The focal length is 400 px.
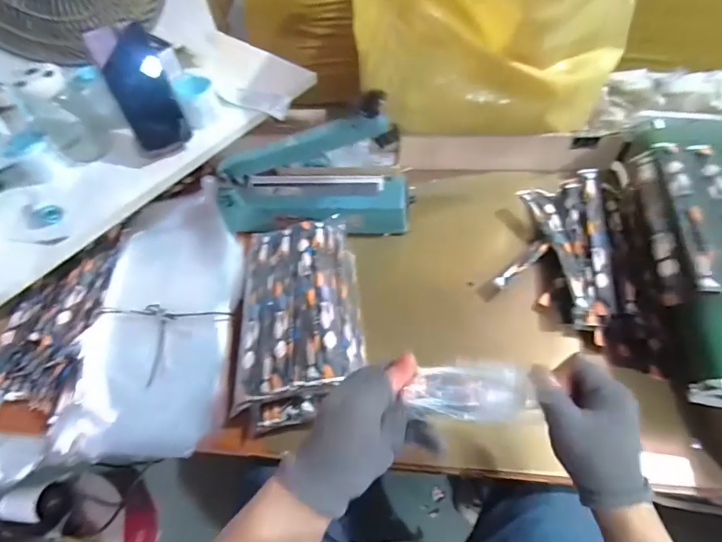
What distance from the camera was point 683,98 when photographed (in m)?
0.881

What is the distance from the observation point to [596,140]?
2.129ft

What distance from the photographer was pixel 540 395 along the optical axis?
349 mm

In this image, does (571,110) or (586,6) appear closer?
(586,6)

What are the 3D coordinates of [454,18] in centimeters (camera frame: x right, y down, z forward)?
(11.6, -31.5, 49.8)

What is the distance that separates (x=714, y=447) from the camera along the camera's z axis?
44.8 centimetres

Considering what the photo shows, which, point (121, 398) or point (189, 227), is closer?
point (121, 398)

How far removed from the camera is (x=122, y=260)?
2.031 ft

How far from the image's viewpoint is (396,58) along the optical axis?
23.15 inches

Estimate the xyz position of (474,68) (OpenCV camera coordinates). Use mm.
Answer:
(159, -283, 558)

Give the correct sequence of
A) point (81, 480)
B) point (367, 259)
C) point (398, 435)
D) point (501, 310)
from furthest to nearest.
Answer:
point (81, 480), point (367, 259), point (501, 310), point (398, 435)

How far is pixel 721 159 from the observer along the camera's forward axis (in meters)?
0.529

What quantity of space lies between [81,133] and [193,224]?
22.9 centimetres

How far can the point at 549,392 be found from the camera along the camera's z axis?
34.4 centimetres

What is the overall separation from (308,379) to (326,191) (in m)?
0.308

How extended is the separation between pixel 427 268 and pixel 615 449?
62.0cm

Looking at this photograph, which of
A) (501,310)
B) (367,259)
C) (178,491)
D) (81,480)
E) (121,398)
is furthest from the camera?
(178,491)

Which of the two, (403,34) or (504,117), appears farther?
(504,117)

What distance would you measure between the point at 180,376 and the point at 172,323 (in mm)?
75

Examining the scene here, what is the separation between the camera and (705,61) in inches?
42.75

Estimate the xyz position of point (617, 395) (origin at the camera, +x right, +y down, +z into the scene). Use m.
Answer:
(0.208, 0.101, 0.324)

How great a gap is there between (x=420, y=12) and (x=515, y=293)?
39.7cm

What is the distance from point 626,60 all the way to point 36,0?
4.816 ft
